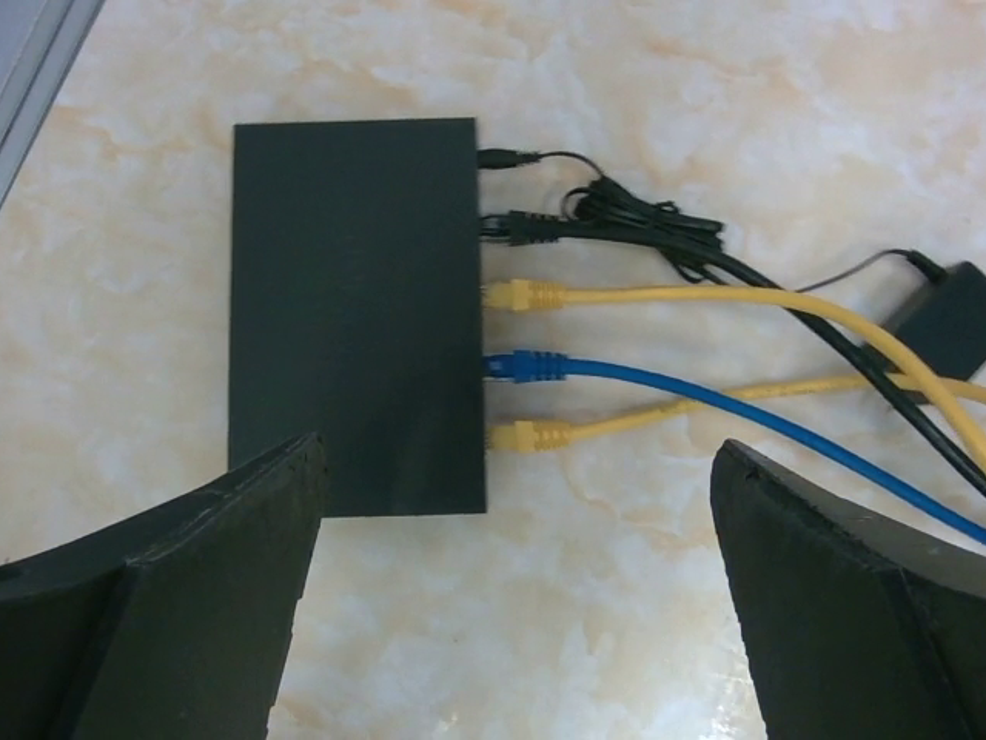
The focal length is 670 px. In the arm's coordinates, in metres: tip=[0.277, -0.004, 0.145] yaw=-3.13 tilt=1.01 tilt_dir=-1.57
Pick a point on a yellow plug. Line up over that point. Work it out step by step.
Yellow plug: at (543, 435)
Where the gripper would land: (505, 461)
Error right in the image ≈ 0.015 m
Error up in the image ≈ 0.010 m
Image right, in the arm's axes = (cos(yaw), sin(yaw)) = (cos(-3.13), sin(-3.13)) = (-1.000, -0.012)
Image up, in the arm's axes = (-sin(yaw), cos(yaw)) = (0.012, -1.000)
Move = error right * image right + error up * image up = 0.015 * (-1.000, -0.012) + 0.010 * (0.012, -1.000) = (-0.015, -0.010) m
Target = tip + move = (0.277, -0.004) + (-0.015, -0.010) = (0.262, -0.014) m
Length of the move = sqrt((-0.015)^2 + (-0.010)^2) = 0.018 m
Lined up before moving (within 0.02 m)? 0.018 < 0.02, so yes
